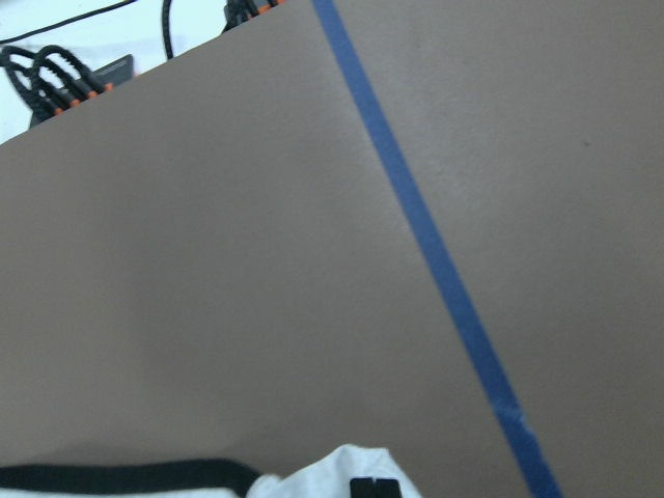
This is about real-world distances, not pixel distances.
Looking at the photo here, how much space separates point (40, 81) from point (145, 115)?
0.11 metres

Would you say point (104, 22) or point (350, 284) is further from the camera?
point (104, 22)

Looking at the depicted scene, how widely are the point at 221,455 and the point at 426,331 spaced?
0.10 m

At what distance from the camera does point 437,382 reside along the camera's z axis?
7.48 inches

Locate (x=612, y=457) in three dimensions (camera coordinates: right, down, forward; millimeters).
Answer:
(100, 75, 171)

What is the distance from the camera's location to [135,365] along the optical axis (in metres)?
0.22

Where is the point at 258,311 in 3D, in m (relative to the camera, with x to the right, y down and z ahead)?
(-0.033, 0.029, 0.214)

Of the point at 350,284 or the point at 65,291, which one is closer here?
the point at 350,284

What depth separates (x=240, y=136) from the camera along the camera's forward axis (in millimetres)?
239

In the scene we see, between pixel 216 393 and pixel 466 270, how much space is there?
11.9 cm

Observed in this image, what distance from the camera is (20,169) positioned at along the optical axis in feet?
0.87

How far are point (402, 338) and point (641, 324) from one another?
90 millimetres

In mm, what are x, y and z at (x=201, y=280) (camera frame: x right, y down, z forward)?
(-61, 15, 224)

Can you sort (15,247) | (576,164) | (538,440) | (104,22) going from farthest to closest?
(104,22) > (15,247) > (576,164) > (538,440)

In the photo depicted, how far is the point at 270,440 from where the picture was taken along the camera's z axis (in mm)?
199

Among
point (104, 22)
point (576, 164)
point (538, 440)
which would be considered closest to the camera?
point (538, 440)

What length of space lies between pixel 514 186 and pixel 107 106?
215mm

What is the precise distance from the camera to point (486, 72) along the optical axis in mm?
219

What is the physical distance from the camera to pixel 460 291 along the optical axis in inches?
7.76

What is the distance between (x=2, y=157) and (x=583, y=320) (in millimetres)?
306

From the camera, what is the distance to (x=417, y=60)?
0.748 feet

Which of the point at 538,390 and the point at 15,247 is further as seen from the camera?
the point at 15,247

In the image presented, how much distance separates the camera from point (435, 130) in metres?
0.22
